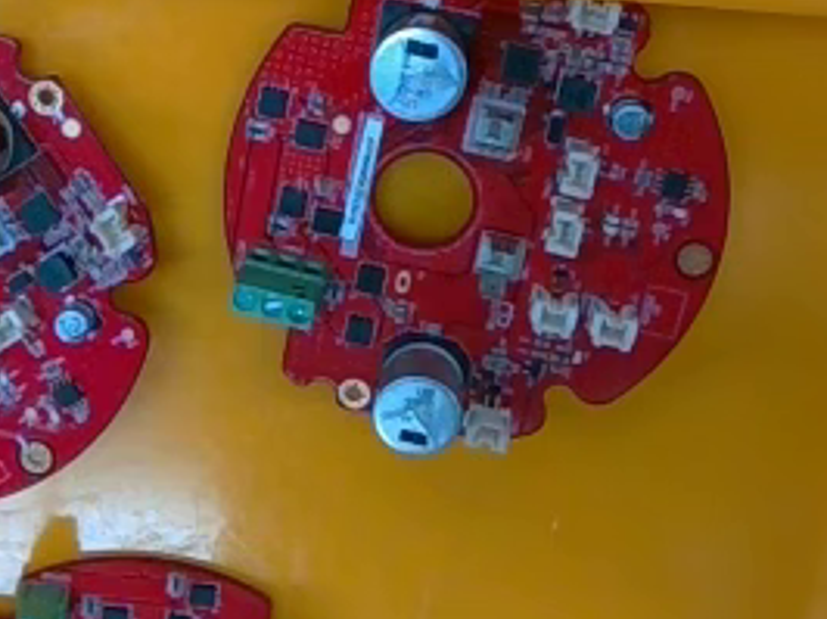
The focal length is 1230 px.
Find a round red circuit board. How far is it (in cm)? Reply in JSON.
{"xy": [595, 219], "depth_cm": 21.8}
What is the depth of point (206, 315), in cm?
23.9
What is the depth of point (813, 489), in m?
0.255
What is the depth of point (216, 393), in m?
0.245
